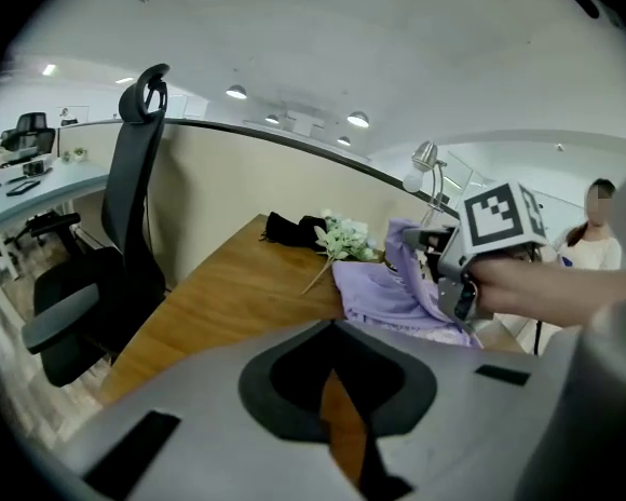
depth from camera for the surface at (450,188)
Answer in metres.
2.674 metres

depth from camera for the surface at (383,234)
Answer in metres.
0.593 metres

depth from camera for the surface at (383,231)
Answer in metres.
0.587 metres

